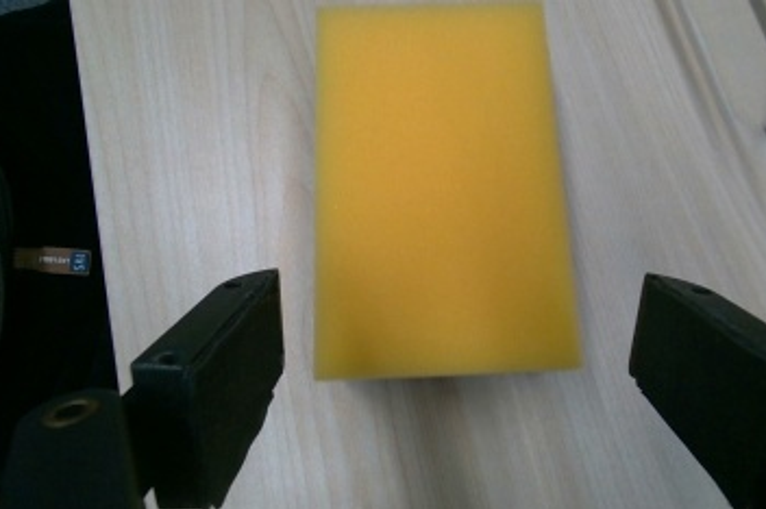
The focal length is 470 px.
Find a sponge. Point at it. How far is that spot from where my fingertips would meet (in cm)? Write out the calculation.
Where the fingertips would meet: at (447, 288), depth ~ 11.2 cm
Sponge: at (445, 183), depth ~ 13.1 cm
Forward = object depth - fingertip depth = 13.1 - 11.2 = 1.9 cm
Right of the fingertips ~ 0.1 cm
Down from the fingertips ~ -2.8 cm
Total distance = sqrt(forward**2 + right**2 + down**2) = sqrt(1.9**2 + 0.1**2 + (-2.8)**2) = 3.4 cm
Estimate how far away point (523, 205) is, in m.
0.129
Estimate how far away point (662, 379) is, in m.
0.077
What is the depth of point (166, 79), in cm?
17.5
